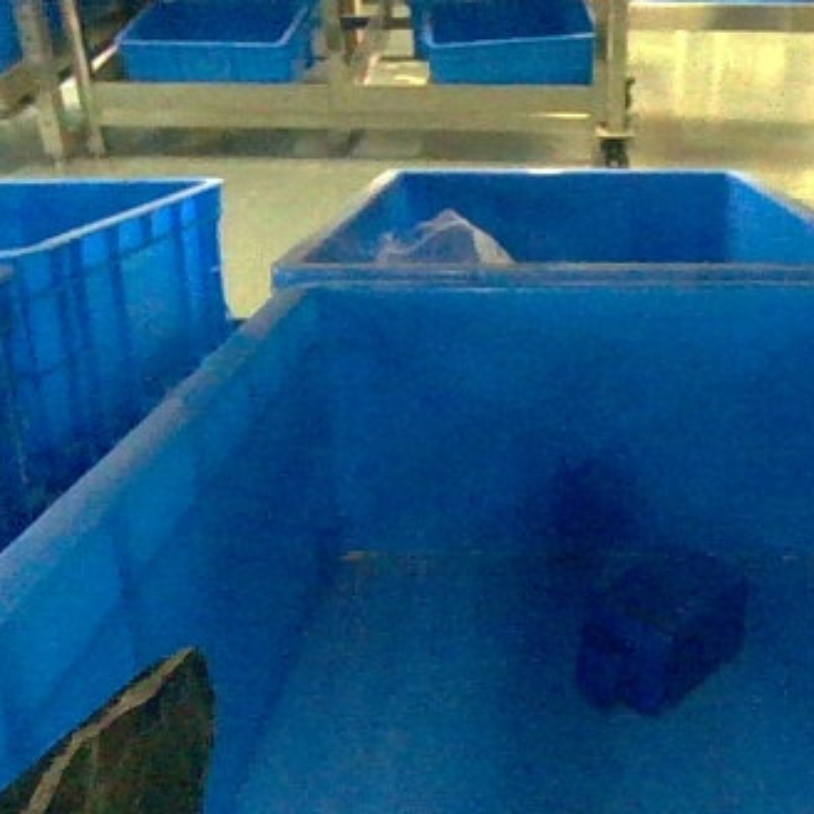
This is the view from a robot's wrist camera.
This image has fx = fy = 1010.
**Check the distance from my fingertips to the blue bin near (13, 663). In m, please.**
0.180 m

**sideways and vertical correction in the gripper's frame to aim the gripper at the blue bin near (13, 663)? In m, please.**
left by 0.125 m, down by 0.085 m

